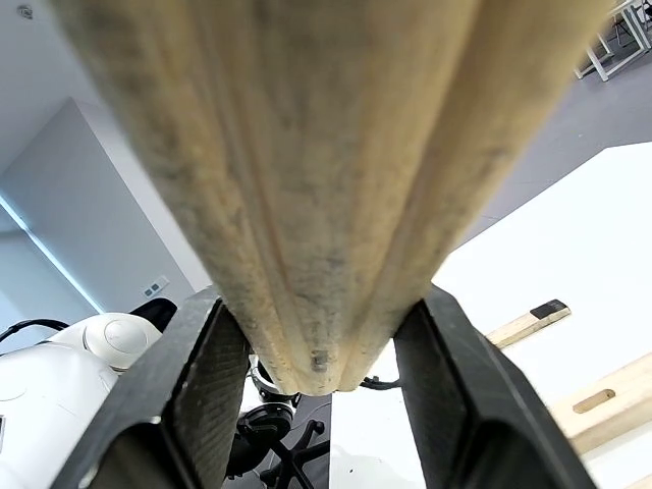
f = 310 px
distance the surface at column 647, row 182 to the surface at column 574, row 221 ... 104 mm.
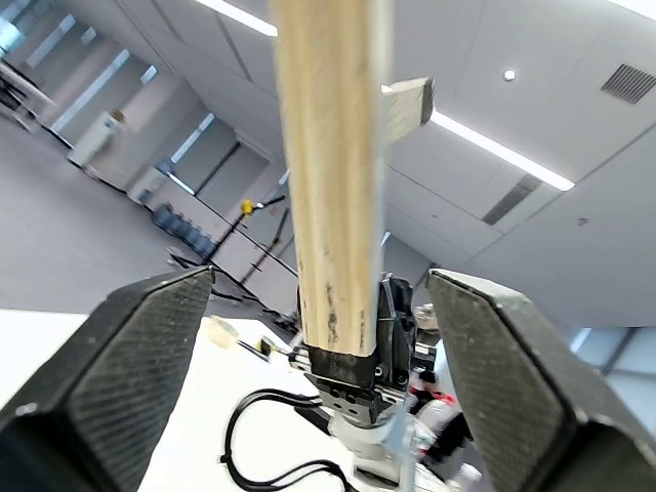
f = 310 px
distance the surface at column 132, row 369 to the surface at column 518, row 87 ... 2124 mm.
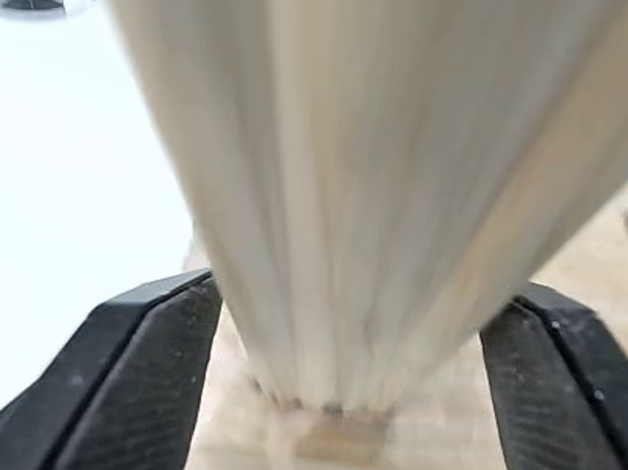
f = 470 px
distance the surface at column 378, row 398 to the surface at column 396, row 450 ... 19 mm.
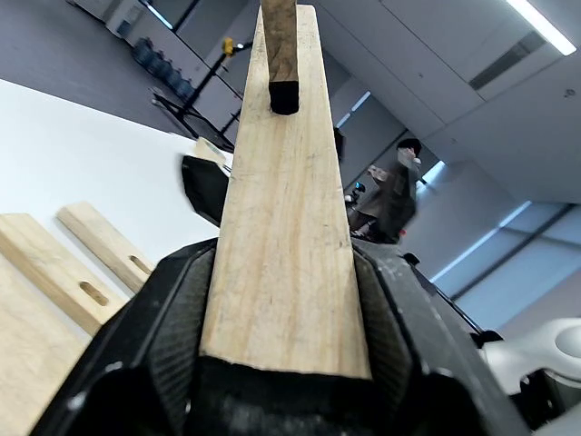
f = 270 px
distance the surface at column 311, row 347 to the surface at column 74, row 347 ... 256 mm.
